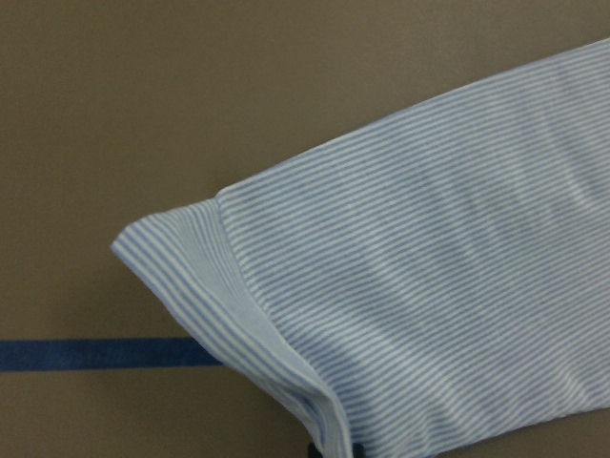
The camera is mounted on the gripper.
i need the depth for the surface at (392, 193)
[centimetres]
Approximately 17.5cm.
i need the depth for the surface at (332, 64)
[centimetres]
Approximately 17.5cm.
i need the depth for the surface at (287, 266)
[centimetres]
Approximately 16.0cm.
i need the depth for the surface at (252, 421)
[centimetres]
Approximately 15.6cm.
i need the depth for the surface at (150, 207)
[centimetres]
Approximately 15.4cm.
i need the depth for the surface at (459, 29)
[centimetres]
Approximately 19.1cm.
